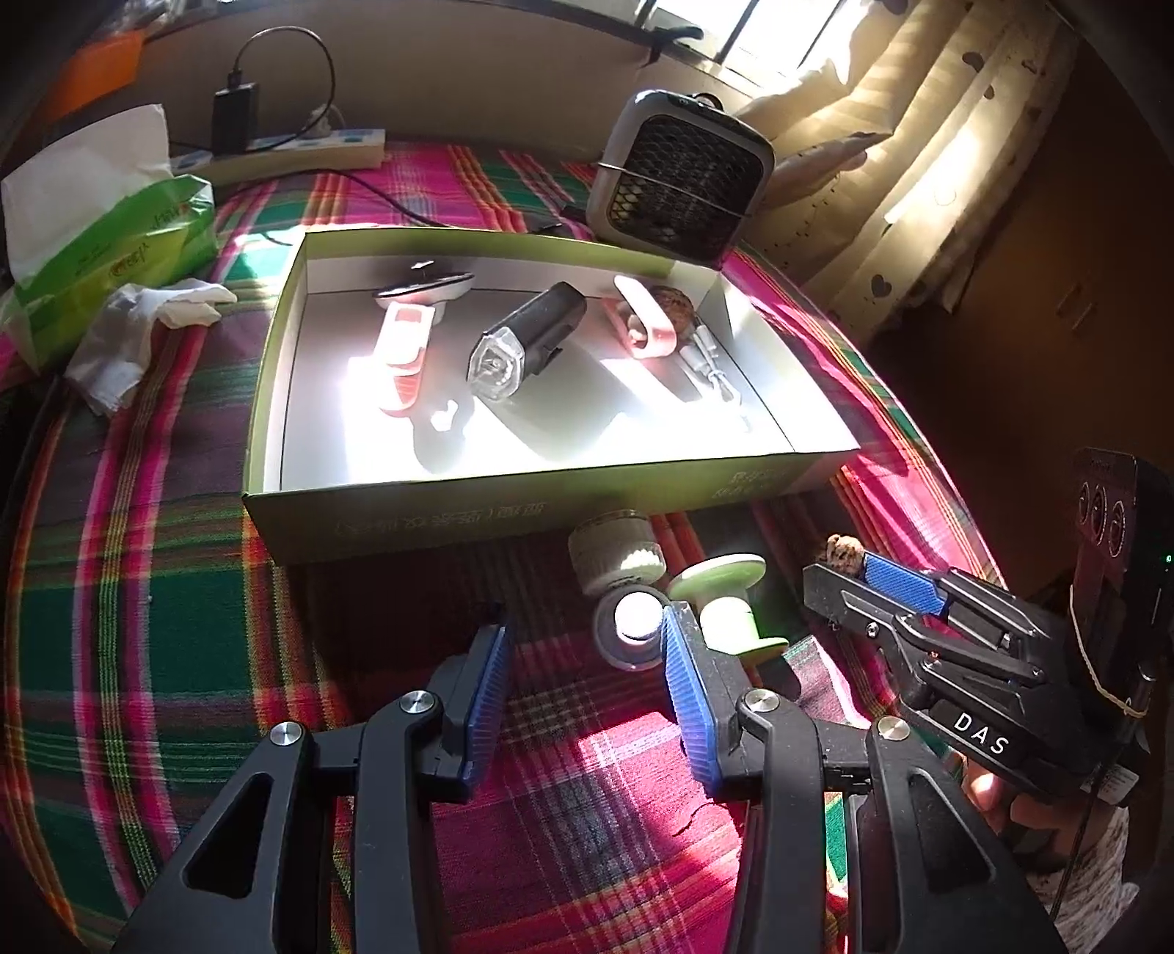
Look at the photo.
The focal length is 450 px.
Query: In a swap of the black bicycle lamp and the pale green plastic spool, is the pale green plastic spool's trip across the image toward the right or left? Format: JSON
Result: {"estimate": "left"}
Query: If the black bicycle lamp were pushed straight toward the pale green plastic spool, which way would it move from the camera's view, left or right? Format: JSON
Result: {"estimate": "right"}
